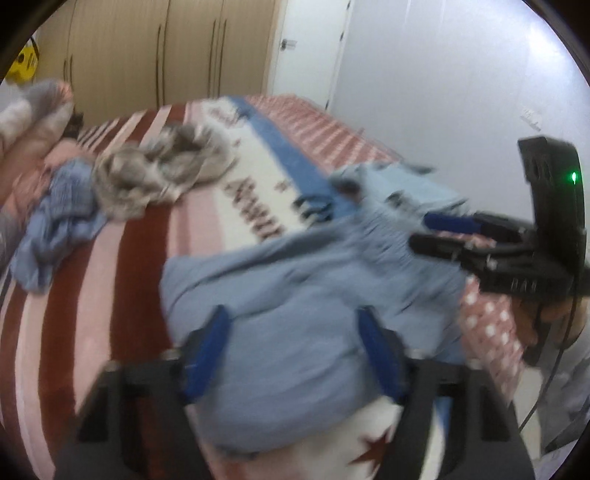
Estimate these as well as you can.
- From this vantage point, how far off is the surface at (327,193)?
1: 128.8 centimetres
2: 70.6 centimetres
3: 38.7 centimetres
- 3
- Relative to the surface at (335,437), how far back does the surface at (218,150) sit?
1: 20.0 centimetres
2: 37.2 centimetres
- 1
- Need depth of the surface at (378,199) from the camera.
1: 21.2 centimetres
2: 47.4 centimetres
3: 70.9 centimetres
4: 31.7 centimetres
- 4
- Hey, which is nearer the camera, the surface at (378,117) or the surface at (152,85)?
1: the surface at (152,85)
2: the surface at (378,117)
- 1
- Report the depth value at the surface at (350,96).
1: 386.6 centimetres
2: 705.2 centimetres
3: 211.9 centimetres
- 3
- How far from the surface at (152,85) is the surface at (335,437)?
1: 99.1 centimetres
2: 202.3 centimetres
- 2
